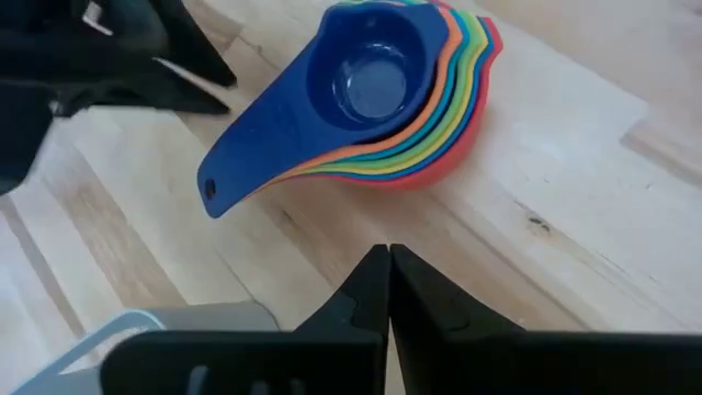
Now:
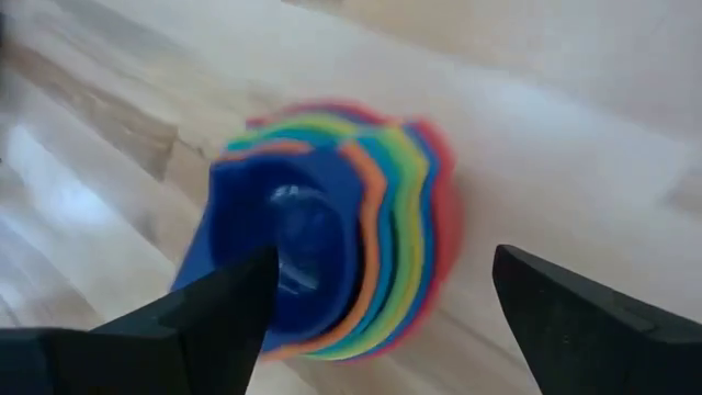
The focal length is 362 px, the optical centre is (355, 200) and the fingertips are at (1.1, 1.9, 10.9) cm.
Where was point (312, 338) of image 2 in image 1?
[372, 140]
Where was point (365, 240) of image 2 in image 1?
[439, 71]
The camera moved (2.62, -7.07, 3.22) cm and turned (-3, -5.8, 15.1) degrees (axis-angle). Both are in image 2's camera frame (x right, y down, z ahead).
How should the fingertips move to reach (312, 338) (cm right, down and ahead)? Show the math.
Match in image 1: (372, 140)
Lens distortion: small
Corrected for the turn = (372, 140) rotated by (3, 5.8, -15.1) degrees = (390, 113)
Disparity in y = 113 - 338 = -225 px
Pixels from centre = 113 - 200 = -87 px
Depth = (focal length * move down - pixels from centre * move ahead) / disparity = (362 * (-7.07) - (-87) * 3.22) / (-225) = (-2559.34 - (-280.14)) / (-225) = -2279.2 / (-225) = 10.1 cm
Right of the camera = (x - centre x) * depth / focal length = (312 - 355) * 10.1 / 362 = -1.2 cm
Down from the camera = (y - centre y) * depth / focal length = (338 - 200) * 10.1 / 362 = 3.9 cm
From the fingertips = (right, down, depth) - fingertips = (-1.2, 3.9, 10.1) - (1.1, 1.9, 10.9) = (-2.3, 2.0, -0.8) cm
If I closed now, would that point be between the fingertips? maybe
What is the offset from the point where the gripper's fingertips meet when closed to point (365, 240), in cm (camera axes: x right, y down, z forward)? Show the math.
Match in image 1: (439, 71)
Lens distortion: small
Corrected for the turn = (439, 71) rotated by (3, 5.8, -15.1) degrees = (439, 23)
Disparity in y = 23 - 240 = -217 px
Pixels from centre = 23 - 200 = -177 px
Depth = (focal length * move down - pixels from centre * move ahead) / disparity = (362 * (-7.07) - (-177) * 3.22) / (-217) = (-2559.34 - (-569.94)) / (-217) = -1989.4 / (-217) = 9.2 cm
Right of the camera = (x - centre x) * depth / focal length = (365 - 355) * 9.2 / 362 = 0.3 cm
Down from the camera = (y - centre y) * depth / focal length = (240 - 200) * 9.2 / 362 = 1.0 cm
From the fingertips = (right, down, depth) - fingertips = (0.3, 1.0, 9.2) - (1.1, 1.9, 10.9) = (-0.8, -0.9, -1.7) cm
If I closed now, would that point be between the fingertips? maybe
